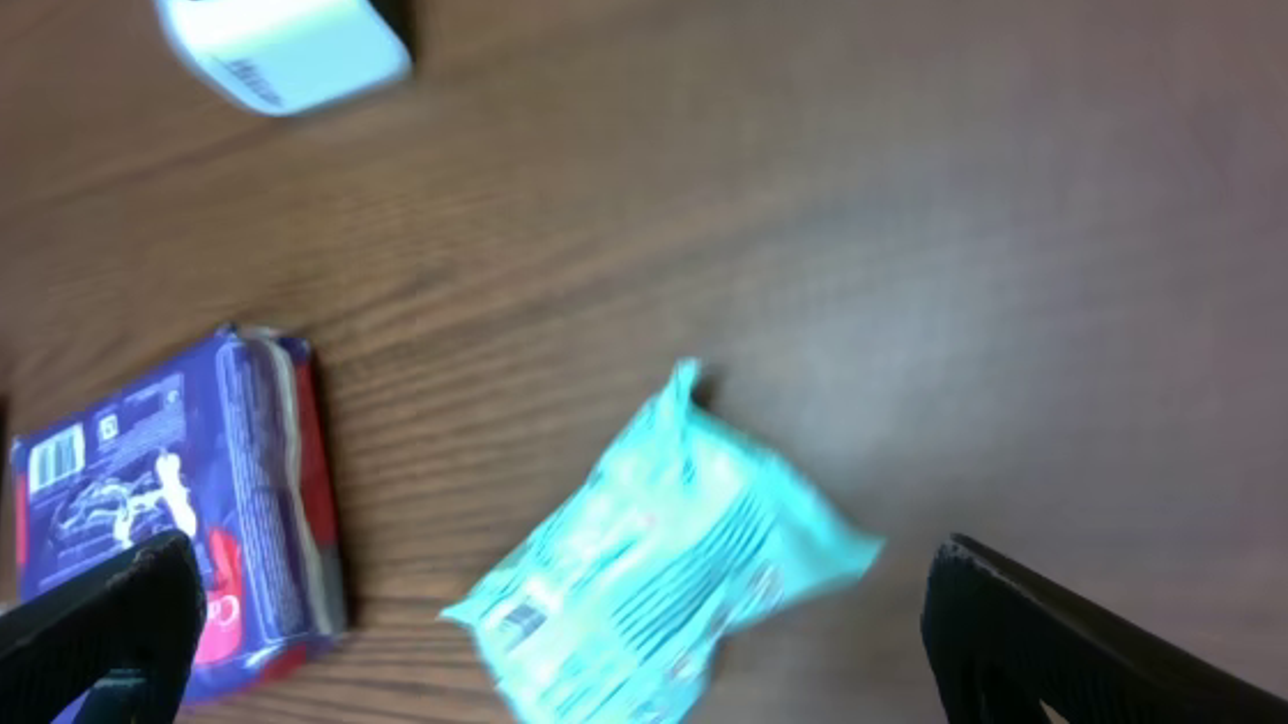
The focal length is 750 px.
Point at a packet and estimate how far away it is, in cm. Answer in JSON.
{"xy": [192, 456], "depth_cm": 26.8}
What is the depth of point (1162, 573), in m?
0.20
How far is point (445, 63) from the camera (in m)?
0.34
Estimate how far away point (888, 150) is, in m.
0.25
